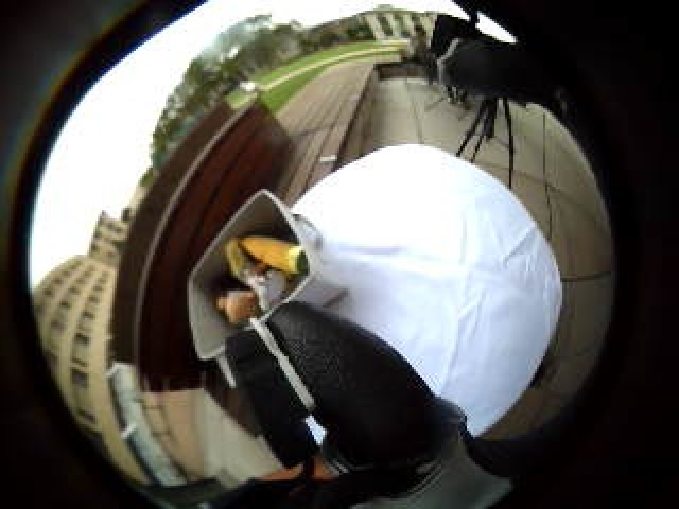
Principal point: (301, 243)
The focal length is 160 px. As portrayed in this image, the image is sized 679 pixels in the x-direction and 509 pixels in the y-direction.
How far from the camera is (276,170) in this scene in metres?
1.26

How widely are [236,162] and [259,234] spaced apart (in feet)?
3.21

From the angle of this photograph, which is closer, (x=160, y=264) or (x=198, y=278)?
(x=198, y=278)

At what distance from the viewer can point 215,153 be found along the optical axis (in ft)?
3.22

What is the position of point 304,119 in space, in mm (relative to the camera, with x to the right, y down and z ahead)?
(32, -1379, 1553)

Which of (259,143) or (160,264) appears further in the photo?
(259,143)

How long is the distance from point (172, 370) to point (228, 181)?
1.38 metres

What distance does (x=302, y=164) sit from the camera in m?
1.13

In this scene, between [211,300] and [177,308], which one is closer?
[211,300]

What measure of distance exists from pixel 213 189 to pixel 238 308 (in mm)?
932

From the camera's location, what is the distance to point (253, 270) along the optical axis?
1.218 ft

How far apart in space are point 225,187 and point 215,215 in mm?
213

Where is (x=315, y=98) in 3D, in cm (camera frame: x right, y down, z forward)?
(18.9, -204.4, 181.9)

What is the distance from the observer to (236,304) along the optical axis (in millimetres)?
373

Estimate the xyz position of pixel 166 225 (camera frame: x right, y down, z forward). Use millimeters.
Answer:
(-814, -107, 811)

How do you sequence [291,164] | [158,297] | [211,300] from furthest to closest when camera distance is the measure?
1. [291,164]
2. [158,297]
3. [211,300]

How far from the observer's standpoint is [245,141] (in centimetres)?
112.2

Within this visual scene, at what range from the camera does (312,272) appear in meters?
0.21

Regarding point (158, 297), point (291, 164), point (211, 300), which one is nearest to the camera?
point (211, 300)

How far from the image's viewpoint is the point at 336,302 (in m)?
0.33

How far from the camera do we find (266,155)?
50.08 inches

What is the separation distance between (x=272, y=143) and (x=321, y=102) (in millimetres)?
1046

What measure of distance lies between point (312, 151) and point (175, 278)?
4.282ft
